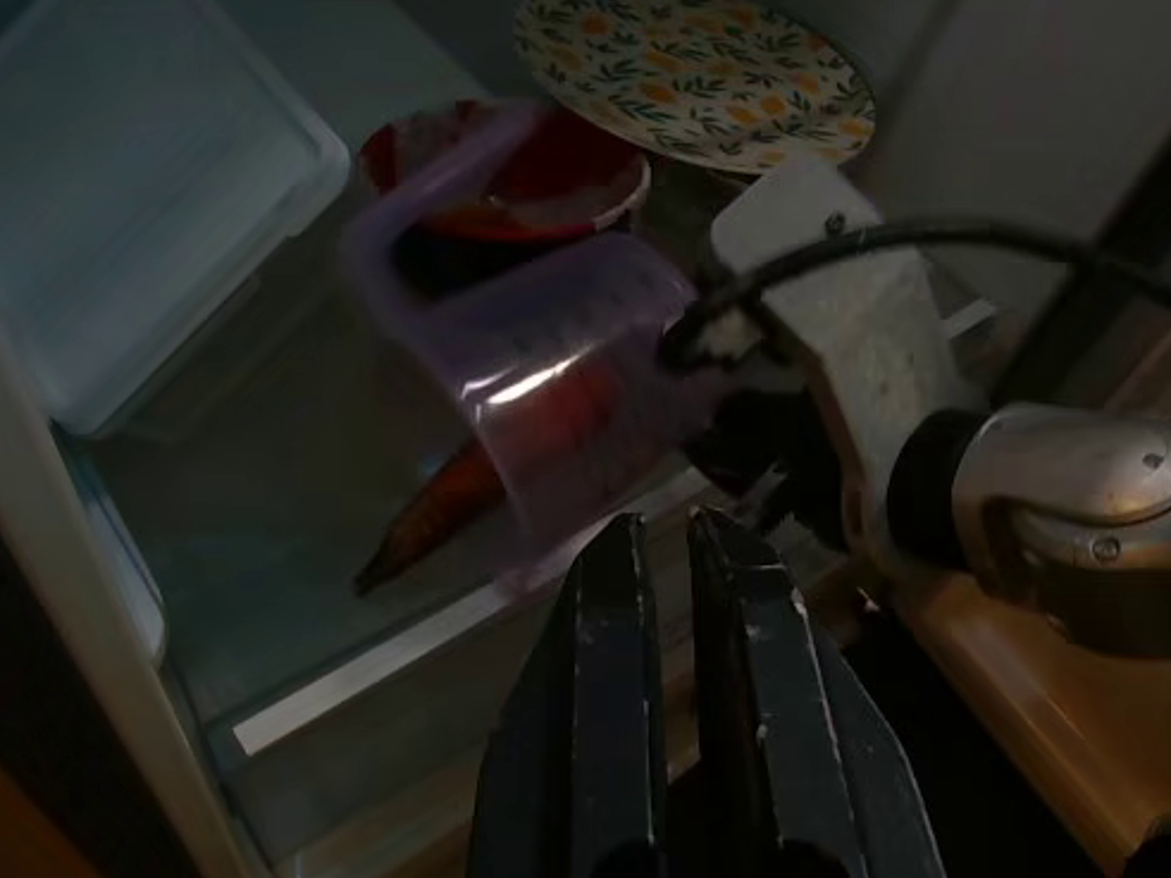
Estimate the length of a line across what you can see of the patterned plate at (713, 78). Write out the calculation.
Real span ≈ 18.0 cm
Opposite edges: (516, 17), (871, 128)
Span in pixels = sqrt((871 - 516)^2 + (128 - 17)^2) = 372 px
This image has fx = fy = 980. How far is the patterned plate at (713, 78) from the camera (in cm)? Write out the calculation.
Depth = focal length * real span / span in pixels = 980 * 18.0 / 372 = 47.4 cm
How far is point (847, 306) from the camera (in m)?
0.275
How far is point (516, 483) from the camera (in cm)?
31.7
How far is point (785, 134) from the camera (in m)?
0.463
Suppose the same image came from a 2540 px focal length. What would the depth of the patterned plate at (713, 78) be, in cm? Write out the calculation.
Depth = focal length * real span / span in pixels = 2540 * 18.0 / 372 = 122.9 cm
